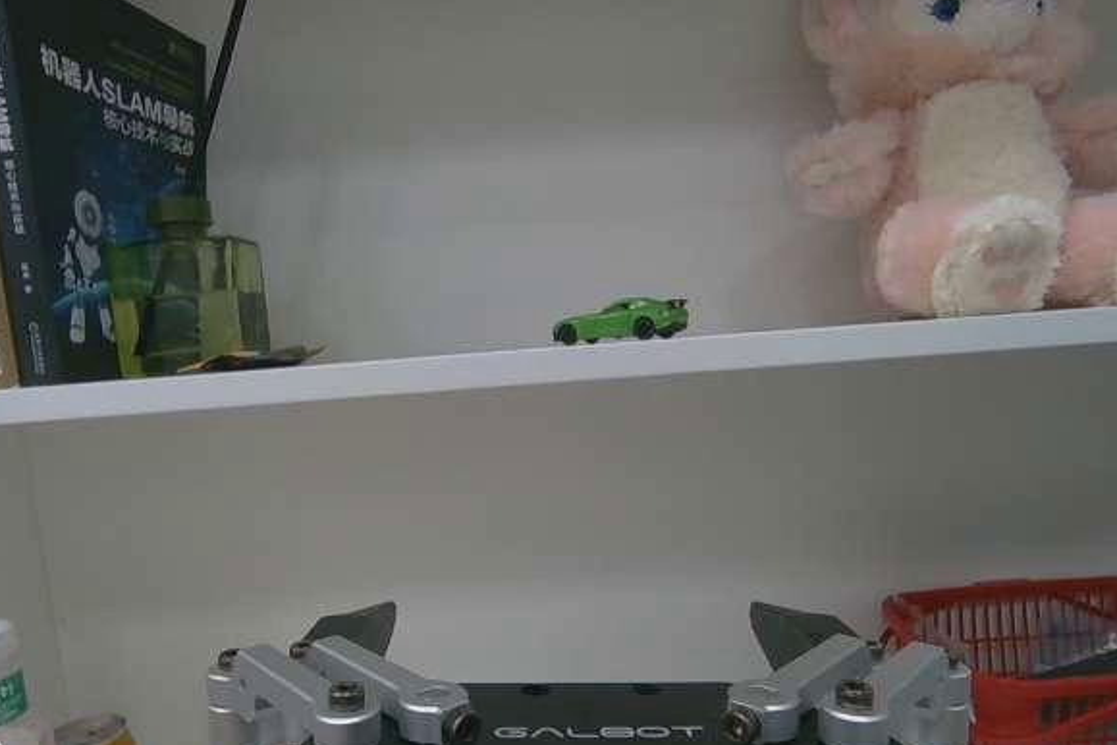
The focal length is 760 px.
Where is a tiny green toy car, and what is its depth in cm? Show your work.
Position in the image: (637, 317)
Opposite edges: (561, 323), (688, 316)
Size in pixels = √((688 − 561)² + (323 − 316)²) = 127 px
Physical size ≈ 7.5 cm
Depth = focal length × physical size / size in pixels = 760 × 7.5 / 127 = 44.9 cm
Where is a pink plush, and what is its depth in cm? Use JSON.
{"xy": [959, 157], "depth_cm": 47.6}
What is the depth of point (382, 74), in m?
0.600
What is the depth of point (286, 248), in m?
0.621
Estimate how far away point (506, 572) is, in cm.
65.6
